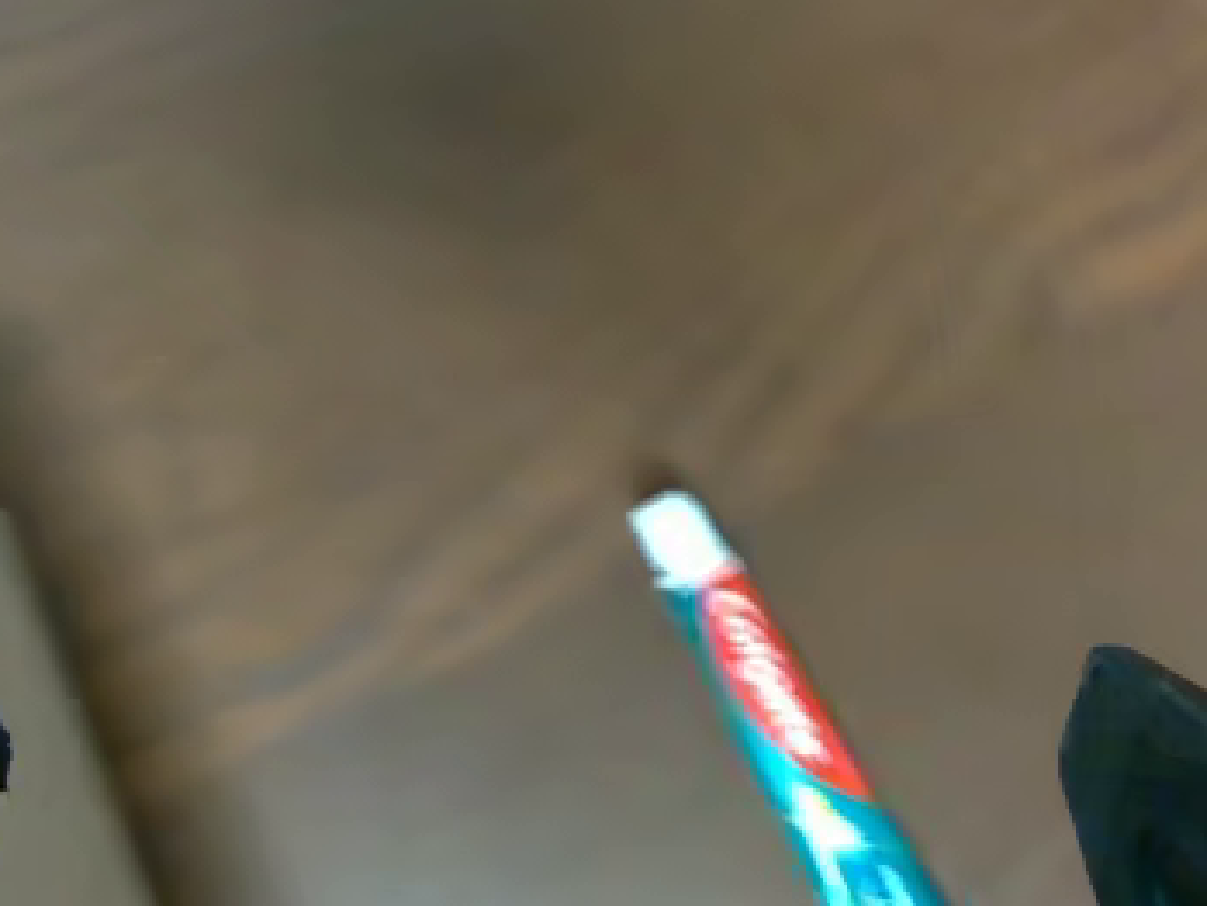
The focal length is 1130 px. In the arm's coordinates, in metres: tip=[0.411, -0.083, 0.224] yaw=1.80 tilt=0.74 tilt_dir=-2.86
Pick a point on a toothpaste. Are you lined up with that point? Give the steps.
Toothpaste: pixel (703, 568)
Going straight down, the gripper lands at: (551, 696)
Error right in the image ≈ 0.043 m
Error up in the image ≈ 0.034 m
Image right, in the arm's axes = (cos(yaw), sin(yaw)) = (cos(1.80), sin(1.80)) = (-0.227, 0.974)
Image up, in the arm's axes = (-sin(yaw), cos(yaw)) = (-0.974, -0.227)
Move = error right × image right + error up × image up = 0.043 × (-0.227, 0.974) + 0.034 × (-0.974, -0.227) = (-0.043, 0.034) m
New position = tip + move = (0.411, -0.083) + (-0.043, 0.034) = (0.368, -0.049) m
Length of the move = √((-0.043)² + 0.034²) = 0.055 m
Lined up (within 0.02 m)? 0.055 ≥ 0.02, so no
